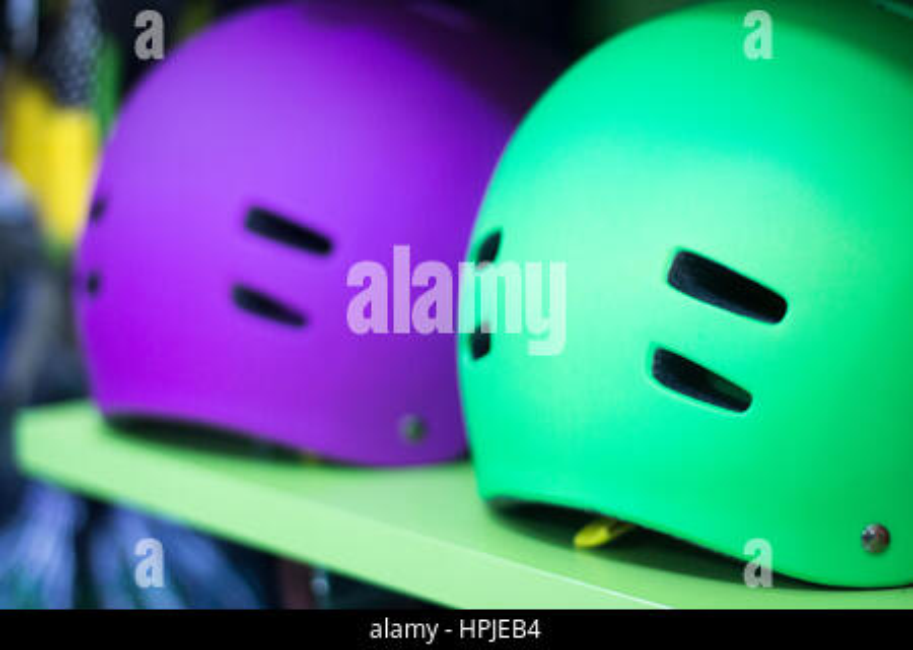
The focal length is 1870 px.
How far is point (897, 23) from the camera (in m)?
0.785
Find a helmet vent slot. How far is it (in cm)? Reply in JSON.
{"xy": [725, 289], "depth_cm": 77.3}
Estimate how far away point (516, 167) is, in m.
0.813
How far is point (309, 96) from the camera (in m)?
0.884
